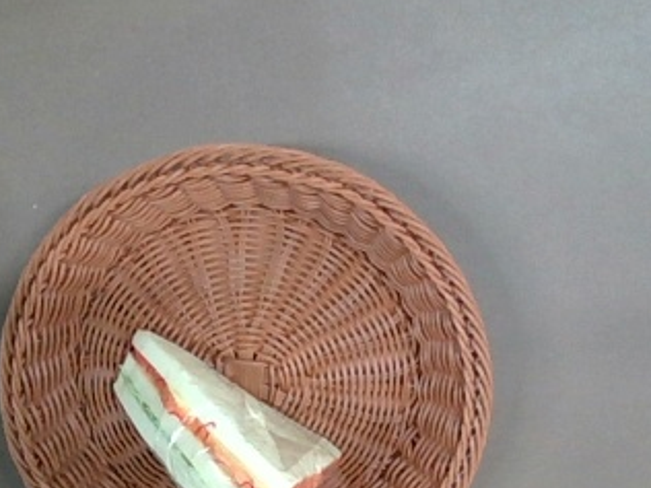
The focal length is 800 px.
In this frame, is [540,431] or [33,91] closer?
[33,91]

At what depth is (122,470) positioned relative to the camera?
50.7cm

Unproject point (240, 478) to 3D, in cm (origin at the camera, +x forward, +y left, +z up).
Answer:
(41.2, 4.6, -12.5)

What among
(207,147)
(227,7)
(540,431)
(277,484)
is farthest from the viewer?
(540,431)

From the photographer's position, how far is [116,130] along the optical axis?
493 mm

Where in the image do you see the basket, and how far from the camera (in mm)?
(388, 260), 484 mm

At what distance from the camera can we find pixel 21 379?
0.463m

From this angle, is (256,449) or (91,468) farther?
(91,468)

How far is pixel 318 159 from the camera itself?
45.7 cm

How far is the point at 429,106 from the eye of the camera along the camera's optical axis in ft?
1.626

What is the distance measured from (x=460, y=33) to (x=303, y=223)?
0.466 feet

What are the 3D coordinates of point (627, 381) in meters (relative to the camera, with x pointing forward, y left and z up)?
(0.518, -0.193, -0.089)

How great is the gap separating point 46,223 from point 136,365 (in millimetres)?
107

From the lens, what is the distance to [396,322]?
1.651ft

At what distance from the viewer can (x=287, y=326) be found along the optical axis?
0.501m

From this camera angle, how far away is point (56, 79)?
48.9 cm

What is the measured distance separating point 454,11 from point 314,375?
0.762ft

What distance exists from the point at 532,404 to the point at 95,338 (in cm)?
28.5
